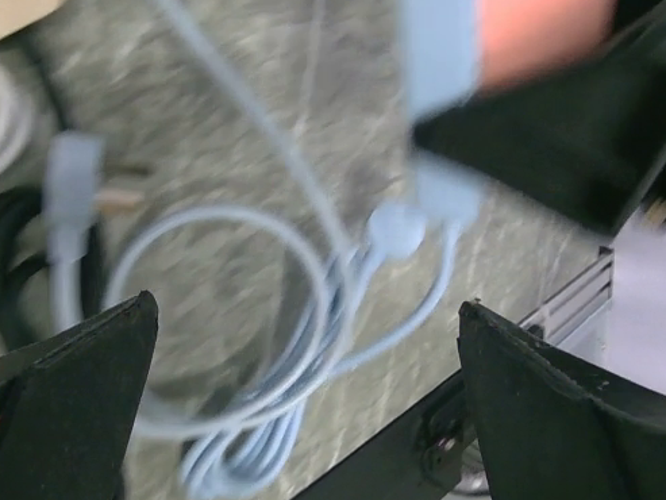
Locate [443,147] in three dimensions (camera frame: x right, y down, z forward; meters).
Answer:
(0.041, -0.038, 0.196)

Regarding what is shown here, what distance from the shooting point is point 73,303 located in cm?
23.6

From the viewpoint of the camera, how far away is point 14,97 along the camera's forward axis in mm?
199

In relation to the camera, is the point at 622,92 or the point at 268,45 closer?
the point at 622,92

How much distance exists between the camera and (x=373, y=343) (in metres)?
0.407

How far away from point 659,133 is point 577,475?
128 millimetres

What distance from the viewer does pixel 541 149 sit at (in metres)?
0.184

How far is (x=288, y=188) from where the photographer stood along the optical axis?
32.6cm

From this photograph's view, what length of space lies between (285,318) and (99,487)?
23.4 cm

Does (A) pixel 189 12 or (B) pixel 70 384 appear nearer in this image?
(B) pixel 70 384

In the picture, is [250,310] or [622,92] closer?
[622,92]

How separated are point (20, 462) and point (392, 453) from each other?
40.8 centimetres

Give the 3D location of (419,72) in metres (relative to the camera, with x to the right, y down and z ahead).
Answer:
(0.031, -0.063, 0.187)

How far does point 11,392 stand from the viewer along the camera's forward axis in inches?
3.22

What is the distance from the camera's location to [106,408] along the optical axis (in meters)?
0.116

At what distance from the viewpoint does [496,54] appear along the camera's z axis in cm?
18.6

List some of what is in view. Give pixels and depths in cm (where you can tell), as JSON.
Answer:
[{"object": "blue cord", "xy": [210, 211]}, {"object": "counter", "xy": [274, 2], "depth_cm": 29.5}]

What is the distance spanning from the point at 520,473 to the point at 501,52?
0.143 meters
